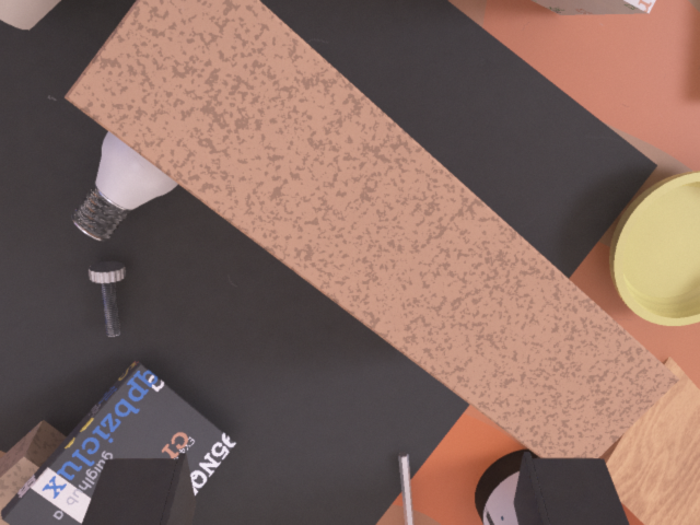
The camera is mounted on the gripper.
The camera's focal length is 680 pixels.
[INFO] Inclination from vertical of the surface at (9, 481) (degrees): 90
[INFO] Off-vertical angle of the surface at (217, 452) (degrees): 61
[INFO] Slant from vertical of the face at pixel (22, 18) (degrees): 17
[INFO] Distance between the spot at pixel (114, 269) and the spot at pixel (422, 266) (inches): 5.7
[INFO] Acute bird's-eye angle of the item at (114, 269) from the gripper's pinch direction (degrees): 88
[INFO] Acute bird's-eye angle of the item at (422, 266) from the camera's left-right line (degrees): 41
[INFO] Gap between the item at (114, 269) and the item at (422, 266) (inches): 2.6
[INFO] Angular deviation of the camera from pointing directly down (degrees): 21
